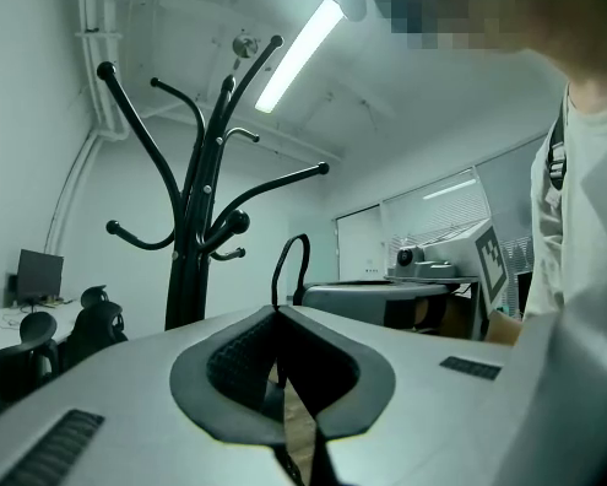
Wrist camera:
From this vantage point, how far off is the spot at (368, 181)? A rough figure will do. 2.9 m
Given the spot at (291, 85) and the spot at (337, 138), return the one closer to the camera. the spot at (291, 85)
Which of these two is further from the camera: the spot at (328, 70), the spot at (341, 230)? the spot at (341, 230)
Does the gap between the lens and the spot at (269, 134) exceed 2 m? yes
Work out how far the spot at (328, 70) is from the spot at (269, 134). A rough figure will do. 1.4 m
